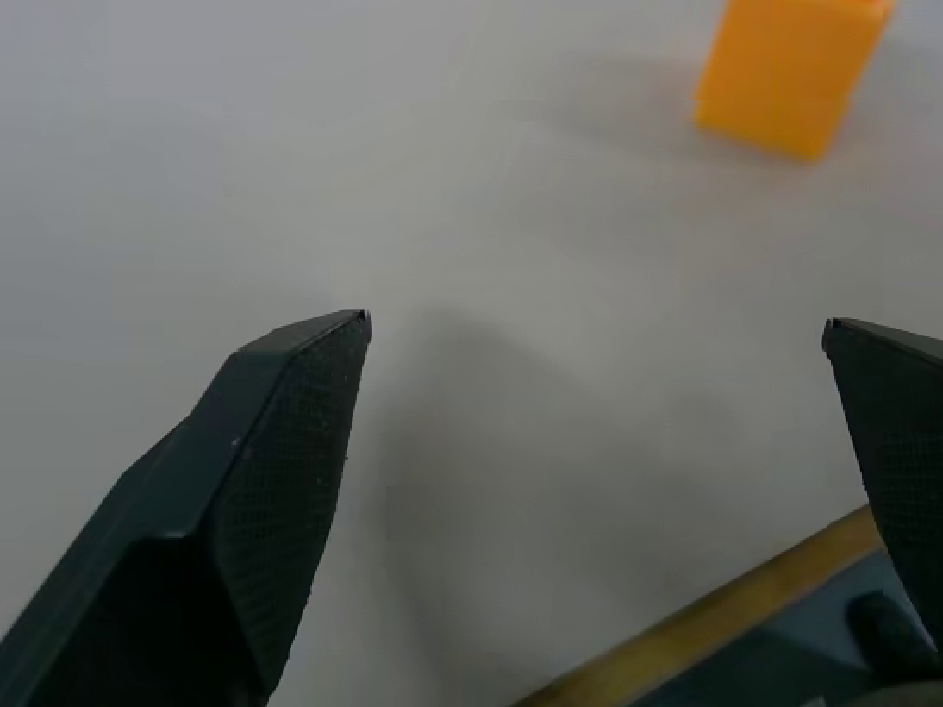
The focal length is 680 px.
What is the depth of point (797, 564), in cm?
10.3
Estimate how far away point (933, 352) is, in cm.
7.7
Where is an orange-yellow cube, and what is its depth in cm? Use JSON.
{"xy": [797, 33], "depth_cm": 14.2}
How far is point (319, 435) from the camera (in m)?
0.078
